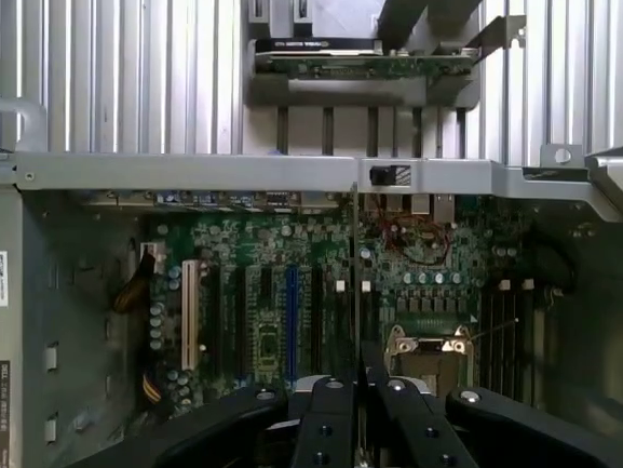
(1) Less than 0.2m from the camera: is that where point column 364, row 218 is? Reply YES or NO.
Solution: NO
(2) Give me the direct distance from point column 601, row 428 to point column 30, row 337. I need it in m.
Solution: 0.35m
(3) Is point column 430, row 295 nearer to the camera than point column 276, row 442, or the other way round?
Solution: point column 276, row 442
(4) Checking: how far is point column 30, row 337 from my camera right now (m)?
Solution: 0.21m
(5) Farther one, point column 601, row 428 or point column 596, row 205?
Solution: point column 601, row 428
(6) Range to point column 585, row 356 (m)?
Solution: 0.30m
